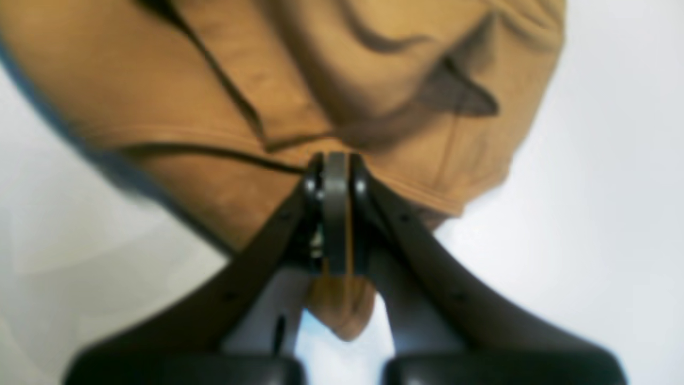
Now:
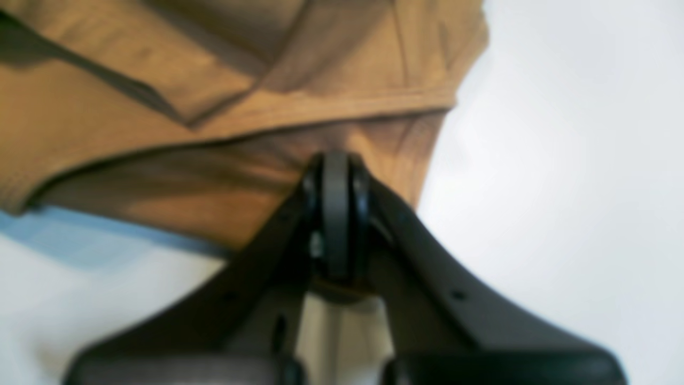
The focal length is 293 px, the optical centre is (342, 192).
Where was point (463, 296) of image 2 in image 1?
on the gripper
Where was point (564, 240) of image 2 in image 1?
out of view
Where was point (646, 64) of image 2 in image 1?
out of view
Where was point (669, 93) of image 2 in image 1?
out of view
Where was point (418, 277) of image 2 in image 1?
on the gripper
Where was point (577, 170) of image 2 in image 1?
out of view
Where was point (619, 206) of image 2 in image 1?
out of view
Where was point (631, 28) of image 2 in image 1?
out of view
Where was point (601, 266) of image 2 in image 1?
out of view
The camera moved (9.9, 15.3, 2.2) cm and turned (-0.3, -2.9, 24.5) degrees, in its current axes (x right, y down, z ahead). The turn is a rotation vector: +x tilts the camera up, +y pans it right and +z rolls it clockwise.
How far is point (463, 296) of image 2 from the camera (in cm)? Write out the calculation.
In image 1: it moves with the camera, so can't triangulate
Depth: about 5.6 cm
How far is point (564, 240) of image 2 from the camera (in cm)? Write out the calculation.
In image 1: out of view, so can't triangulate
Depth: about 14.9 cm
